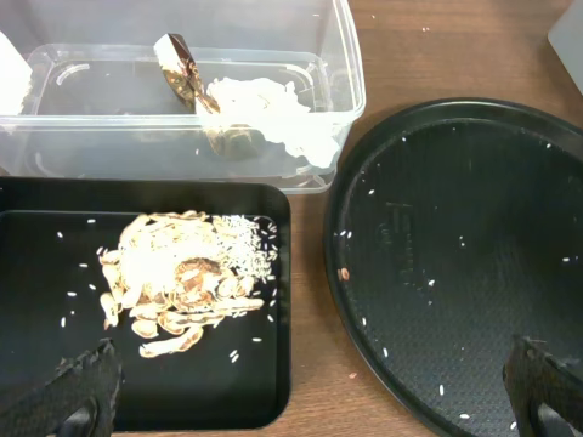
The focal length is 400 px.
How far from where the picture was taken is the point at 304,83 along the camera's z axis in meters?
0.443

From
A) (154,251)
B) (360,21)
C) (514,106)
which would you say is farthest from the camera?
(360,21)

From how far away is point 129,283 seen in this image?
12.84 inches

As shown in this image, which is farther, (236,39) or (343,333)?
(236,39)

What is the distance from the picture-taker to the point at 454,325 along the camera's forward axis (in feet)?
1.071

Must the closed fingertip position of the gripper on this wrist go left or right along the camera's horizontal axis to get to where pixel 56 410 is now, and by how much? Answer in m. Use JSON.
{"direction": "left", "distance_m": 0.048}

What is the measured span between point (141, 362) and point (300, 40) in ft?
1.173

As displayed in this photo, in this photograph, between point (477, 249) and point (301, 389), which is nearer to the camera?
point (301, 389)

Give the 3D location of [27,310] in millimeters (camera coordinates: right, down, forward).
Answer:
(-205, 71, 317)

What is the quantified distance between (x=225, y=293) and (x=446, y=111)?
0.302 m

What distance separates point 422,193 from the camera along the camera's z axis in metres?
0.386

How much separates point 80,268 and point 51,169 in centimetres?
8.9

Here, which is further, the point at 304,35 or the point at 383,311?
the point at 304,35

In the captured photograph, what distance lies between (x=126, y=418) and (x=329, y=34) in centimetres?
37.9

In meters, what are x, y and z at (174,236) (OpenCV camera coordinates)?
(-0.101, 0.015, 0.348)

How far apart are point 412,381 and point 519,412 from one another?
0.237 m

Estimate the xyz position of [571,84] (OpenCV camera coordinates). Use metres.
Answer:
(0.360, -0.173, 0.482)

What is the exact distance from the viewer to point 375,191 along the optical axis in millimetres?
384

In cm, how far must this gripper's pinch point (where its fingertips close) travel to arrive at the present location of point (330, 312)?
24.2

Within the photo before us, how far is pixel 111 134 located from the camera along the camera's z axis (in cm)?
29.9

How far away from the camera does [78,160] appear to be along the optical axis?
1.090ft

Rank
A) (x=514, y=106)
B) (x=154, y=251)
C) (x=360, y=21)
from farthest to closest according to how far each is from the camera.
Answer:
1. (x=360, y=21)
2. (x=514, y=106)
3. (x=154, y=251)

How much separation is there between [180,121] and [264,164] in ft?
0.299

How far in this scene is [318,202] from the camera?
1.247 feet

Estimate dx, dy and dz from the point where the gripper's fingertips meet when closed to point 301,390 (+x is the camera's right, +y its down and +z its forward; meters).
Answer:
(0.003, 0.098, 0.207)

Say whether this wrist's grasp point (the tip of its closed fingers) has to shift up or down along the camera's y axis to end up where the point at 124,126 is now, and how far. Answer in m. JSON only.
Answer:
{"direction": "up", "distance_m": 0.099}

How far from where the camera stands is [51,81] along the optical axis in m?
0.420
